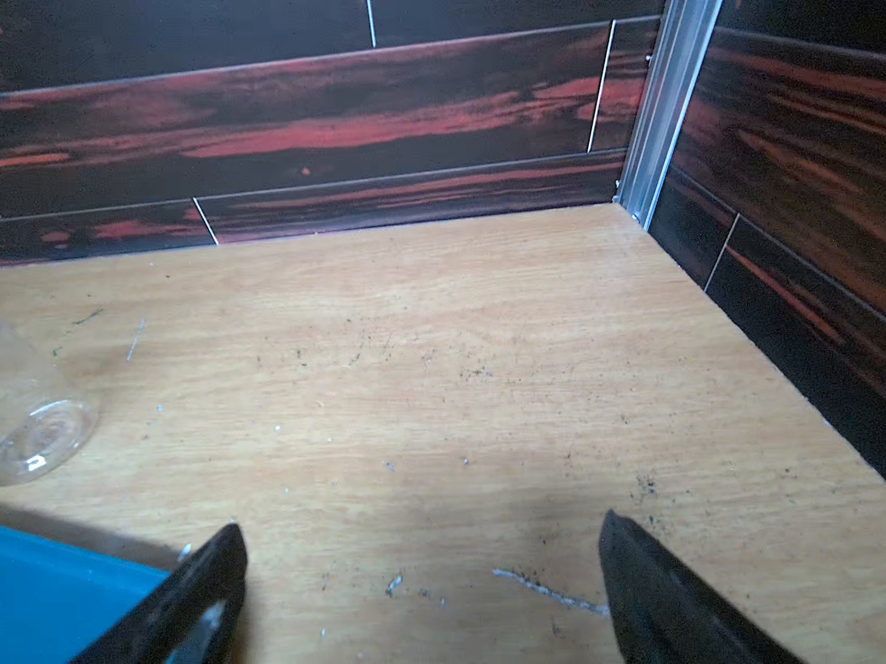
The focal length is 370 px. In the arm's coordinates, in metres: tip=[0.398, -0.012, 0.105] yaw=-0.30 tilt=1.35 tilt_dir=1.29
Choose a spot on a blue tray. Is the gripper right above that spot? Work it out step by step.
Blue tray: pixel (4, 596)
Where the gripper would land: (438, 645)
Offset right in the picture ~ -0.208 m
Offset up in the picture ~ 0.018 m
Picture right, in the arm's axes = (cos(yaw), sin(yaw)) = (cos(-0.30), sin(-0.30)) = (0.955, -0.296)
Picture up, in the arm's axes = (-sin(yaw), cos(yaw)) = (0.296, 0.955)
Move = offset right * picture right + offset up * picture up = -0.208 * (0.955, -0.296) + 0.018 * (0.296, 0.955) = (-0.193, 0.079) m
Target = tip + move = (0.398, -0.012) + (-0.193, 0.079) = (0.205, 0.067) m
Length of the move = sqrt((-0.193)**2 + 0.079**2) = 0.209 m
Lined up (within 0.02 m)? 0.209 >= 0.02, so no
